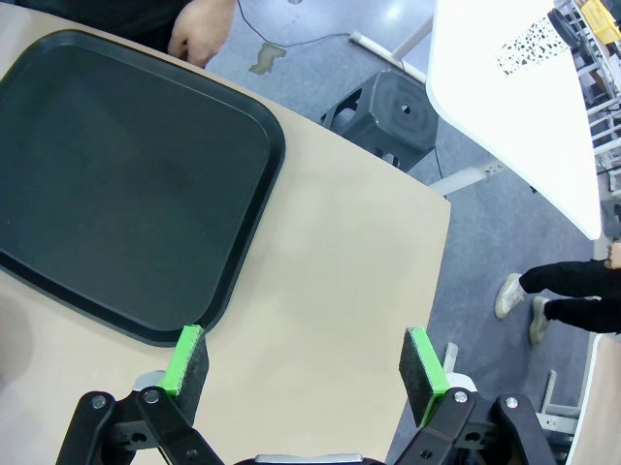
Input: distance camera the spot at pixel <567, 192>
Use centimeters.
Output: roughly 61.0 cm
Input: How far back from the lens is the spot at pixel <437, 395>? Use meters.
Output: roughly 0.099 m
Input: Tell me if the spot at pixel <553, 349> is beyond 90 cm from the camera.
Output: yes
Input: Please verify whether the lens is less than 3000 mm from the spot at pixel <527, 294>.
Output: yes
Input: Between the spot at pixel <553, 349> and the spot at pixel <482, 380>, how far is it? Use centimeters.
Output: roughly 74.6 cm
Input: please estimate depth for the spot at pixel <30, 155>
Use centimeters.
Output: roughly 26.6 cm
